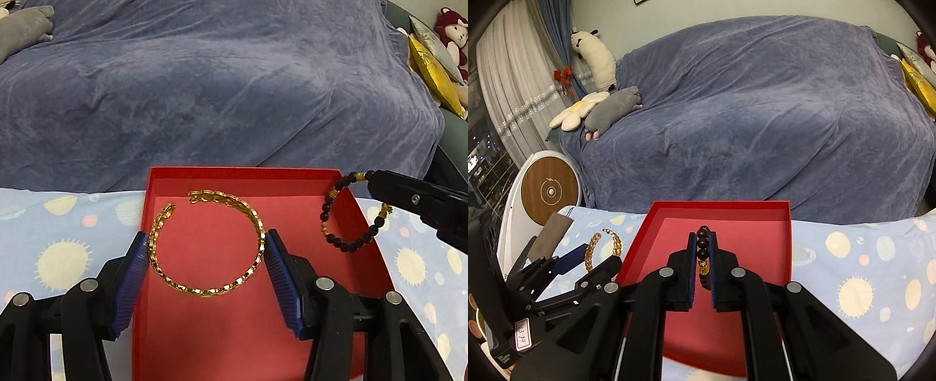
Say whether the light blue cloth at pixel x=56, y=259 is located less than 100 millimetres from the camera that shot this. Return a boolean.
False
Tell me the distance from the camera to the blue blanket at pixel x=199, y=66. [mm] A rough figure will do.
612 millimetres.
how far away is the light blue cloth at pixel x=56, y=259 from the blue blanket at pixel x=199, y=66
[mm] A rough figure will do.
588 millimetres.
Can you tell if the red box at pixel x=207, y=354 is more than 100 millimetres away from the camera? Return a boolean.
True
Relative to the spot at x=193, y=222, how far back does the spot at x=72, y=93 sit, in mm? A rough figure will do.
263 millimetres.
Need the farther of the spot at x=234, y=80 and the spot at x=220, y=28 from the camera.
The spot at x=220, y=28.
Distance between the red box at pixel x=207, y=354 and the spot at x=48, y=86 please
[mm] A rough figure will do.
748 millimetres.
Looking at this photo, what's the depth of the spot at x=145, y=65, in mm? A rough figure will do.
583 millimetres.
